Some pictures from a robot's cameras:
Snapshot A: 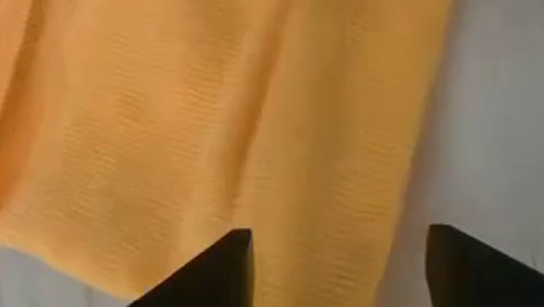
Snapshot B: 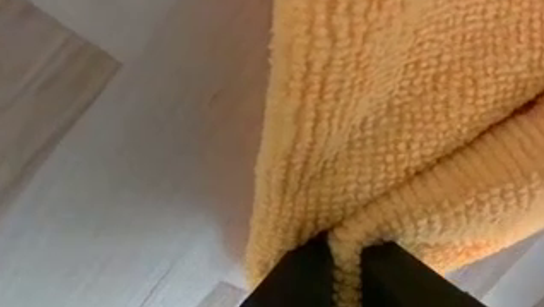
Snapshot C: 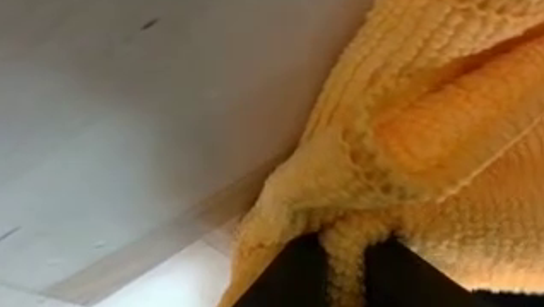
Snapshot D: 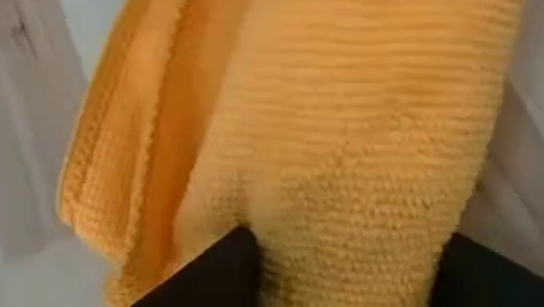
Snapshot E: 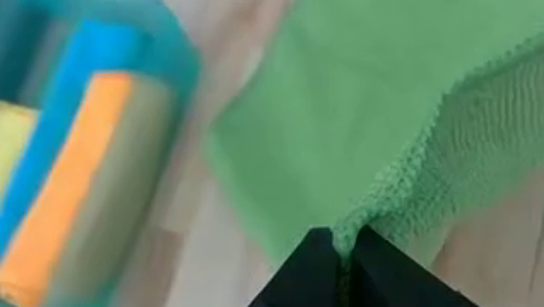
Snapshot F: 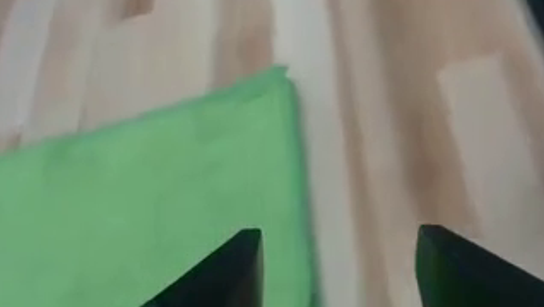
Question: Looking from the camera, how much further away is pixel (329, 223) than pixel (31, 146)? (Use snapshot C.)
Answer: 2.2 cm

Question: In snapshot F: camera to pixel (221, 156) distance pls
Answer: 29.8 cm

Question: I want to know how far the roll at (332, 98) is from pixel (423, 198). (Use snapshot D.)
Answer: 2.4 cm

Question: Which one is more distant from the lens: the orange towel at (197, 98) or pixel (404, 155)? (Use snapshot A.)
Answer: the orange towel at (197, 98)

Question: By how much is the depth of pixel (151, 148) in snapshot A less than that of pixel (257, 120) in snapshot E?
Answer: 21.4 cm

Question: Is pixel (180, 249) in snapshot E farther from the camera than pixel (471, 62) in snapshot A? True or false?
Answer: true

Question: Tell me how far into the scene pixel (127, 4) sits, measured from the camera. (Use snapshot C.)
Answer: 6.5 cm

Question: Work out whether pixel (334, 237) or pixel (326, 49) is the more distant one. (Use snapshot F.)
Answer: pixel (326, 49)

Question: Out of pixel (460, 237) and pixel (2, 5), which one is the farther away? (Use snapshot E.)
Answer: pixel (2, 5)

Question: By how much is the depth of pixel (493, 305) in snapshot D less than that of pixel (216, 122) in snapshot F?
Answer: 23.6 cm

